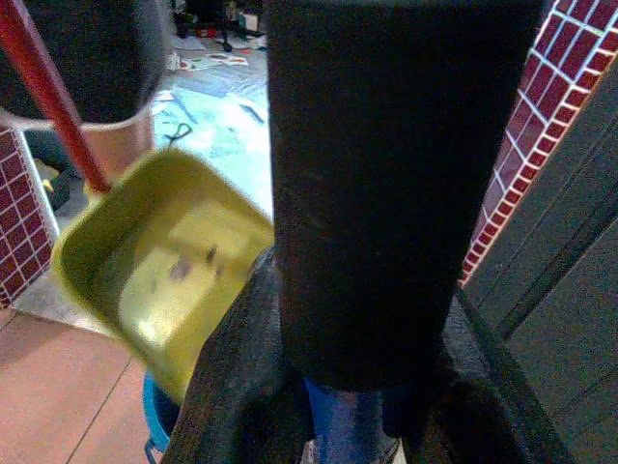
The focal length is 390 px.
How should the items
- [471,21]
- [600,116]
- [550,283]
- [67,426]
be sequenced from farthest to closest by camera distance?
[67,426] > [550,283] > [600,116] > [471,21]

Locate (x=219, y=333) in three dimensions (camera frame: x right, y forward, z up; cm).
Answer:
(-1.5, 6.4, -1.7)

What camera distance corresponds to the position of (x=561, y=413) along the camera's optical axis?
2.154ft

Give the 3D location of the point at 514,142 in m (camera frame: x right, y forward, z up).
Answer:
(0.307, 0.578, 0.128)

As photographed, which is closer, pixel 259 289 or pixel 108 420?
pixel 259 289

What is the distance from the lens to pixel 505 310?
66.3 centimetres

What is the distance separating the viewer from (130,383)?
2.721 ft

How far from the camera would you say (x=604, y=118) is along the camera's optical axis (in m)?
0.45

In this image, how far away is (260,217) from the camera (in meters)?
0.54

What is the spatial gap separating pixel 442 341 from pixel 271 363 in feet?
0.09

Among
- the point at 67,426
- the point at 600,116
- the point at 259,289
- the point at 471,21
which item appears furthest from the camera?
the point at 67,426

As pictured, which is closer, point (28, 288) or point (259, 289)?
point (259, 289)

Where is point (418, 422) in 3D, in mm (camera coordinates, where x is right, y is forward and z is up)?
(18, 62, -31)

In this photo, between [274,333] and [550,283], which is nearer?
[274,333]

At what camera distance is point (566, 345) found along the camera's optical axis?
2.023 feet

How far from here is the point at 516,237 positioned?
1.871ft

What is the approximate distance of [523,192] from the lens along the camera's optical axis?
52.7cm

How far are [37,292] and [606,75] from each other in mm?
1144

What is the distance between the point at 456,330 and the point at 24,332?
1.05 metres

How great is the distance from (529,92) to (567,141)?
11.9 cm

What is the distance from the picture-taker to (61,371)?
820 millimetres

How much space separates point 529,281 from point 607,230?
135 millimetres
